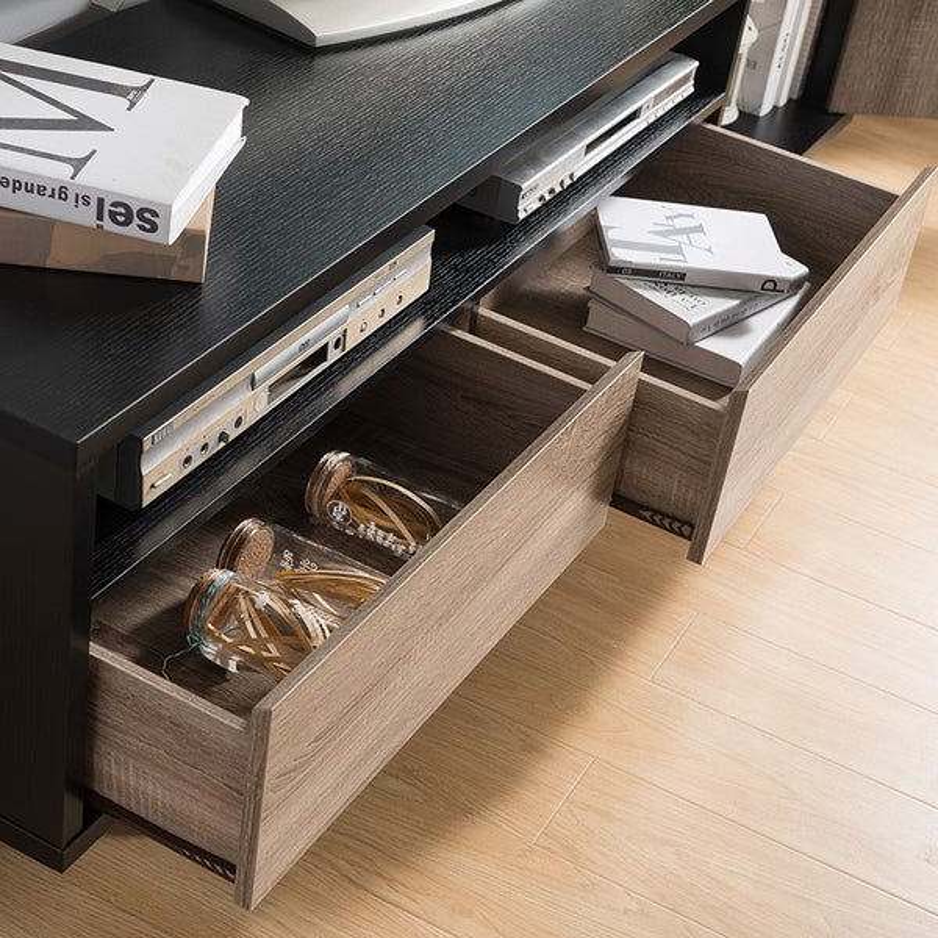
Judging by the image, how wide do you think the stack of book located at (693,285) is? 0.20 m
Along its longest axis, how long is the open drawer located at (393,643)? 0.55 m
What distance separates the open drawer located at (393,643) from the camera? 1.82 m
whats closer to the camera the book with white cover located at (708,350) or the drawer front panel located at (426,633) the drawer front panel
